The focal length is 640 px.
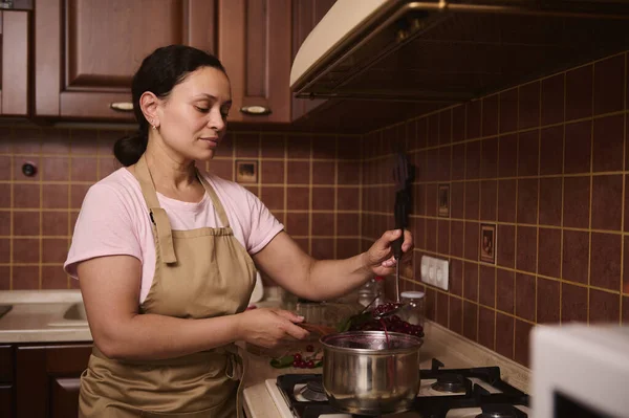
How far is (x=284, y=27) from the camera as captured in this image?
6.64 ft

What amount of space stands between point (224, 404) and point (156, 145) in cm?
59

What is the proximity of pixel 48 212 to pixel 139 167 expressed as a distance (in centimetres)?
107

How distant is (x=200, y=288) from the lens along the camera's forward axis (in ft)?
4.31

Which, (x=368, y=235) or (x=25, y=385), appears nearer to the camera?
(x=25, y=385)

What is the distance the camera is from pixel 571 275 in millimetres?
1160

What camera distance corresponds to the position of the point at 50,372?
1810 mm

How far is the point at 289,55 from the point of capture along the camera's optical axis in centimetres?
203

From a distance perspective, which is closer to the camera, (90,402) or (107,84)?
(90,402)

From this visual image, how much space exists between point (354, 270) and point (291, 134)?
110 centimetres

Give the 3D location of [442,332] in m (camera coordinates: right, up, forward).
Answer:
(0.34, -0.32, 1.67)

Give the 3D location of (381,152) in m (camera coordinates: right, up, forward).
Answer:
(0.23, 0.20, 2.24)

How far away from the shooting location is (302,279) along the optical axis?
154 cm

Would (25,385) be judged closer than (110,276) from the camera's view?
No

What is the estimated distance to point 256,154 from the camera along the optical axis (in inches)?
95.3

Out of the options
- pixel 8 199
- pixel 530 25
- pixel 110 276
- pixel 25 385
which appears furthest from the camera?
pixel 8 199

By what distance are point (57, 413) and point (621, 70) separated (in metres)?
1.66

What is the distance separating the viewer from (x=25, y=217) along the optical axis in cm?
228

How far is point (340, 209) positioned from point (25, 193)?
116 cm

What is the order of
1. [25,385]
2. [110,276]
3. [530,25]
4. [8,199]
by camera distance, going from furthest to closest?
[8,199]
[25,385]
[110,276]
[530,25]

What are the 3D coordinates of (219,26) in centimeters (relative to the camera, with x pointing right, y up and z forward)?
(-30, 57, 200)

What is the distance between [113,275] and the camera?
1.18m

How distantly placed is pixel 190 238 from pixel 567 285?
0.75 metres
